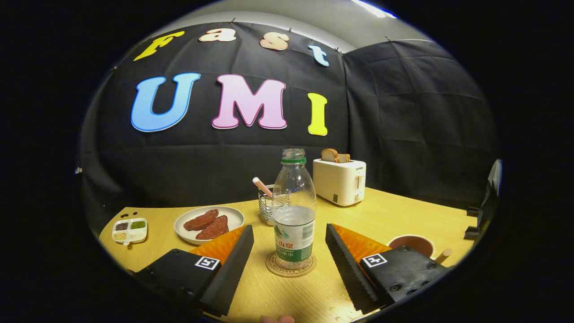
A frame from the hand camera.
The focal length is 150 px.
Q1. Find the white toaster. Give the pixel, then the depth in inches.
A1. column 339, row 181, 18.6 in

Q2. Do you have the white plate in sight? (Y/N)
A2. Y

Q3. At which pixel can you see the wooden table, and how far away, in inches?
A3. column 403, row 211, 15.3 in

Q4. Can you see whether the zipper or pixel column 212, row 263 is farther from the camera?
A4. I'd need a view that shows the zipper, and this one doesn't.

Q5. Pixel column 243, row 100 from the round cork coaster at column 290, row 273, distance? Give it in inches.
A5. 26.8 in

